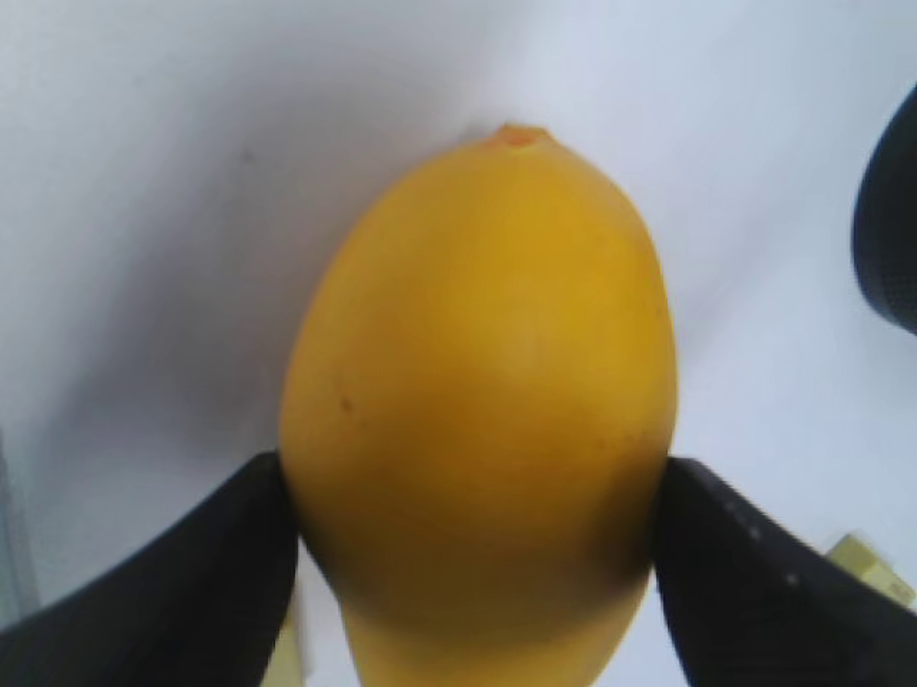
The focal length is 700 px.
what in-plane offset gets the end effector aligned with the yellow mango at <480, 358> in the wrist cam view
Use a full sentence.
The end effector points straight at the yellow mango at <480, 358> after shifting 0.001 m right and 0.036 m up.
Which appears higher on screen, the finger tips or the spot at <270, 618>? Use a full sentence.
In the 2D image, the finger tips appear higher than the spot at <270, 618>.
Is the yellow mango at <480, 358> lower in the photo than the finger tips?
No.
